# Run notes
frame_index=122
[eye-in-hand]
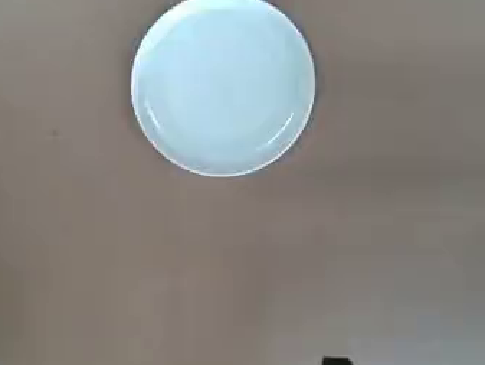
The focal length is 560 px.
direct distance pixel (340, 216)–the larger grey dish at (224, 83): 7.8 inches.
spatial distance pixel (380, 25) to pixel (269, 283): 12.0 inches.
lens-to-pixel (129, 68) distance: 22.4 inches.
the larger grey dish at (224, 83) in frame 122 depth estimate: 22.5 inches.
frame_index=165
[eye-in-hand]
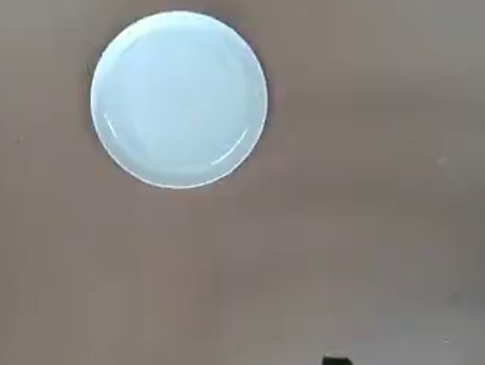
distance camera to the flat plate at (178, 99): 23.2 inches.
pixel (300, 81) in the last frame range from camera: 23.9 inches.
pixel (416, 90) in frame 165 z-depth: 24.4 inches.
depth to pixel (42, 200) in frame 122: 23.8 inches.
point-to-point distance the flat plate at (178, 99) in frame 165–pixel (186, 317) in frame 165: 10.4 inches.
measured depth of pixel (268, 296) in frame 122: 25.9 inches.
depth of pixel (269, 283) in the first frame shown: 25.7 inches.
